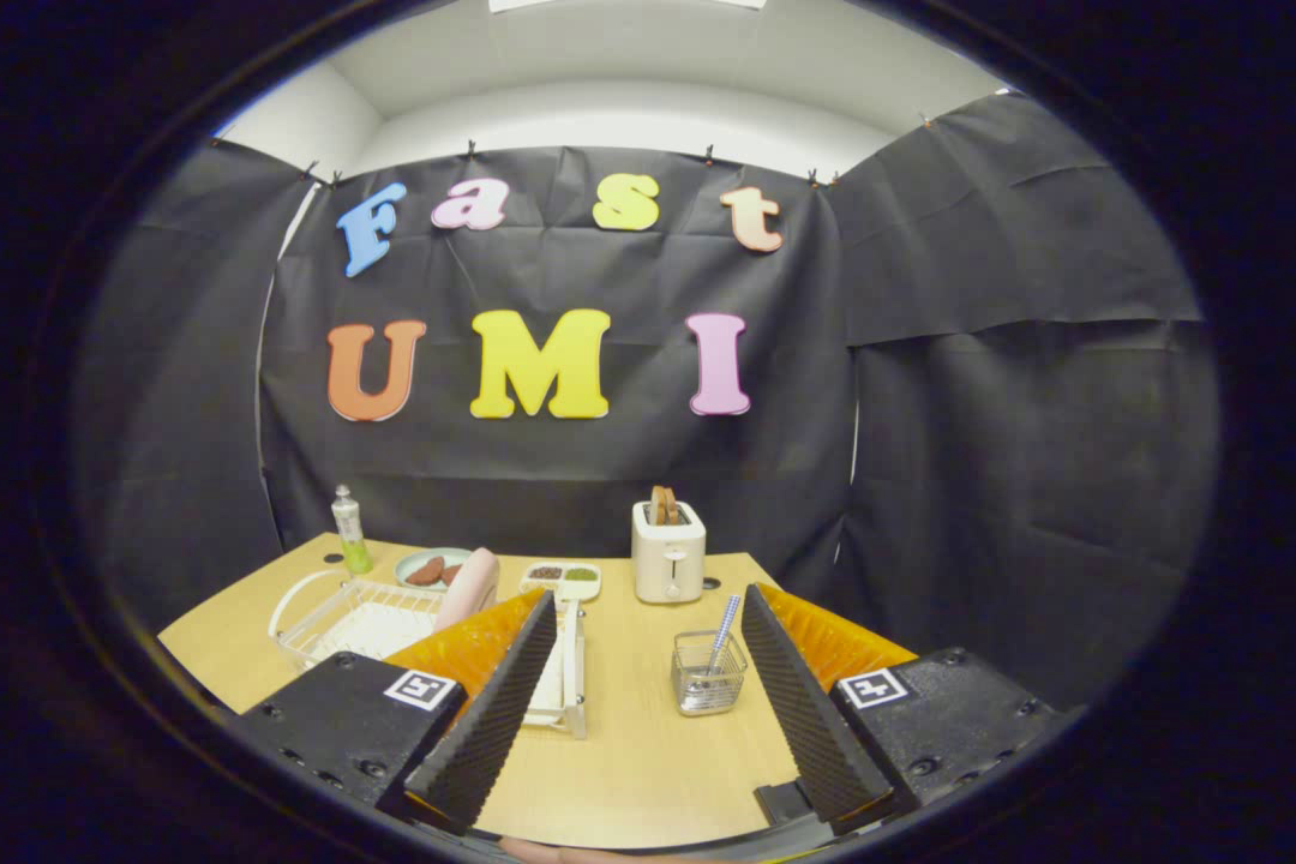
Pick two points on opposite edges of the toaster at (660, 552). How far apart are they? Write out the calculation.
Physical span ~ 11.9 cm
Endpoints: (631, 552), (703, 552)
Apparent span = 703 - 631 = 72 px
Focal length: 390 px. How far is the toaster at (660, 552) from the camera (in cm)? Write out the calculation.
Depth = focal length * physical span / apparent span = 390 * 11.9 / 72 = 64.5 cm
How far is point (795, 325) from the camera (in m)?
0.978
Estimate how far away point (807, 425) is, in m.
0.993
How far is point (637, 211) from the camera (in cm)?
88.2
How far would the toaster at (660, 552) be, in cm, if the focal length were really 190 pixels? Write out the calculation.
Depth = focal length * physical span / apparent span = 190 * 11.9 / 72 = 31.4 cm
